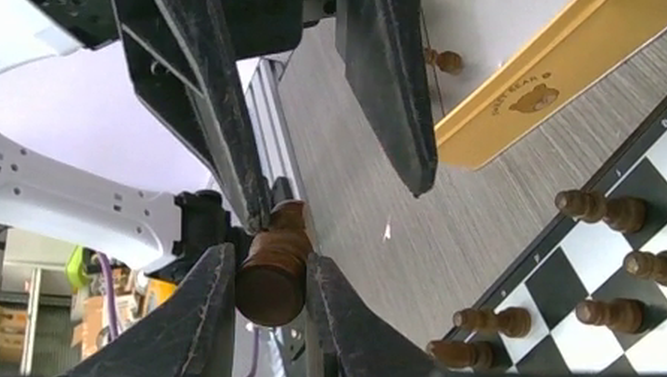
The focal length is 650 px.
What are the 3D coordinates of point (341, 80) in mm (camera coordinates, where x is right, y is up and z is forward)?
(7, 106, 637)

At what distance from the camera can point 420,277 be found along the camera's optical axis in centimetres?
47.4

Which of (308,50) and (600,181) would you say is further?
(308,50)

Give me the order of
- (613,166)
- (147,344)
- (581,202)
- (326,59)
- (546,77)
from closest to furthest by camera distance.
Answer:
(147,344)
(581,202)
(613,166)
(546,77)
(326,59)

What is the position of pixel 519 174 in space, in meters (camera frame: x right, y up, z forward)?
(0.111, 0.009, 0.398)

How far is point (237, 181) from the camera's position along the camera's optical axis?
15.9 centimetres

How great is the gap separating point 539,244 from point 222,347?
290mm

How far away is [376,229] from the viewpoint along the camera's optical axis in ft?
1.765

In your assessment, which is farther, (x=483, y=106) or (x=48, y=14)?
(x=483, y=106)

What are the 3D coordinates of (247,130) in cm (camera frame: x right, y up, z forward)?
(-2.1, 1.4, 15.8)

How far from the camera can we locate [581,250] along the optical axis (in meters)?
0.329

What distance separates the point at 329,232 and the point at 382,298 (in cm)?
11.4

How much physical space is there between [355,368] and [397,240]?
43.3 centimetres

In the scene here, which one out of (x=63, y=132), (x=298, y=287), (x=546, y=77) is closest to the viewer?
(x=298, y=287)

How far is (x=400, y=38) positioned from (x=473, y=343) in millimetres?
250

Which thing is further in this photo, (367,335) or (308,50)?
(308,50)

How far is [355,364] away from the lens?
3.12 inches

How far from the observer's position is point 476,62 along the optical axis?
44.5 centimetres

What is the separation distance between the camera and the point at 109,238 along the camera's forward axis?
535 millimetres

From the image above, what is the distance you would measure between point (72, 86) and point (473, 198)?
60.6 centimetres

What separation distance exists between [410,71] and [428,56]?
11.76 inches

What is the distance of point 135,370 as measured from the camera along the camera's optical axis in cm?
7.5

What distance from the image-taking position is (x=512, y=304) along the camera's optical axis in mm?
366
